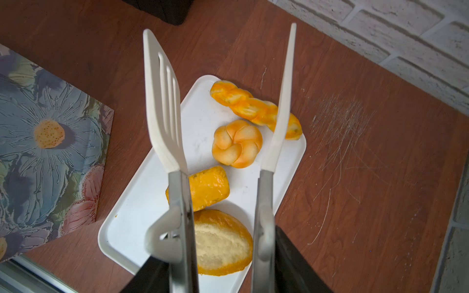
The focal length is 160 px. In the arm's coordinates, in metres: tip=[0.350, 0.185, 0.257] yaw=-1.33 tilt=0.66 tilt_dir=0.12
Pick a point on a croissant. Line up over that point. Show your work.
Croissant: pixel (259, 111)
Going straight down, the gripper lands at: (216, 198)
Error right in the image ≈ 0.079 m
Error up in the image ≈ 0.149 m
Image right, in the arm's axes = (cos(yaw), sin(yaw)) = (cos(-1.33), sin(-1.33)) = (0.238, -0.971)
Image up, in the arm's axes = (-sin(yaw), cos(yaw)) = (0.971, 0.238)
Move = error right × image right + error up × image up = 0.079 × (0.238, -0.971) + 0.149 × (0.971, 0.238) = (0.163, -0.041) m
Target = tip + move = (0.350, 0.185) + (0.163, -0.041) = (0.513, 0.144) m
Distance to move = √(0.163² + (-0.041)²) = 0.168 m
Lined up already (within 0.02 m)? 0.168 ≥ 0.02, so no
